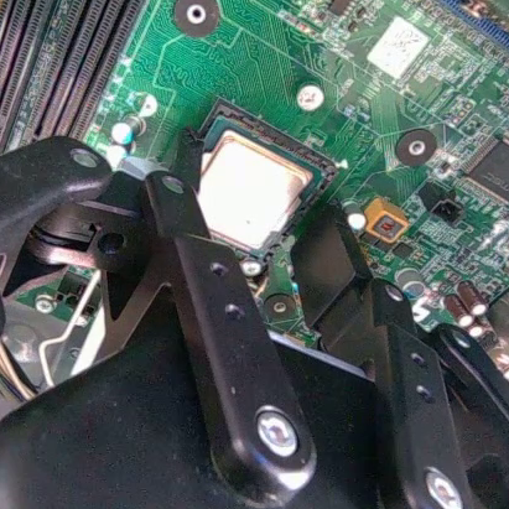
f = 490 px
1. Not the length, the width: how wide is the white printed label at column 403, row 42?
Roughly 11 mm
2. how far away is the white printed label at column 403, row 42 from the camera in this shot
Roughly 130 mm
